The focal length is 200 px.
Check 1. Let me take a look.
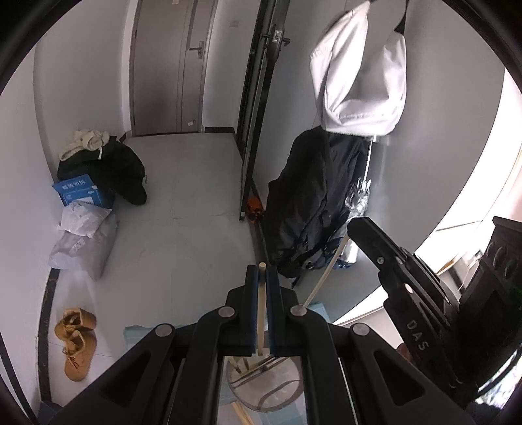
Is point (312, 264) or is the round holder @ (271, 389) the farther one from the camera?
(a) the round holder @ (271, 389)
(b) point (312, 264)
b

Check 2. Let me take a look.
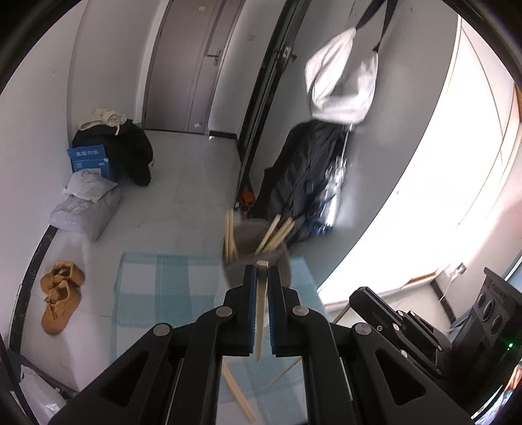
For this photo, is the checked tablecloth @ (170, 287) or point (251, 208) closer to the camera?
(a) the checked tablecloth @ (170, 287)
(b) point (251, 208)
a

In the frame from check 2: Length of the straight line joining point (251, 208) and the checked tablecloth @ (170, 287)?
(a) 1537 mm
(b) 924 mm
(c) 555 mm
b

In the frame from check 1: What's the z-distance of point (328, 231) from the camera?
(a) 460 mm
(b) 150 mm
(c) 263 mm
a

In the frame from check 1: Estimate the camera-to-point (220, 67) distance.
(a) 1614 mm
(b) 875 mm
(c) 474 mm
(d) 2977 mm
a

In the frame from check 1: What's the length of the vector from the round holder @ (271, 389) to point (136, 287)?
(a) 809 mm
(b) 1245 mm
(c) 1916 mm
a

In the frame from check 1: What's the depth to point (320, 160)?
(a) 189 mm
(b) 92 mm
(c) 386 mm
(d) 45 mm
c

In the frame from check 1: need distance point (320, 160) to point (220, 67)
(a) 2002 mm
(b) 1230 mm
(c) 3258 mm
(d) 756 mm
a

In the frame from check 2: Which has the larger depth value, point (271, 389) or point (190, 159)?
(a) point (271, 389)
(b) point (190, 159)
b

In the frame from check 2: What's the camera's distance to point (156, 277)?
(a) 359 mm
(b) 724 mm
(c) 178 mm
a

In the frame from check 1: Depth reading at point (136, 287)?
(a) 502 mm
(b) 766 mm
b

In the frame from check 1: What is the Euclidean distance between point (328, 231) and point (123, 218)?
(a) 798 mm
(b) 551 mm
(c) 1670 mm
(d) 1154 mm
d

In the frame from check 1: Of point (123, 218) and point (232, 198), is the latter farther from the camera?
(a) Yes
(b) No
a

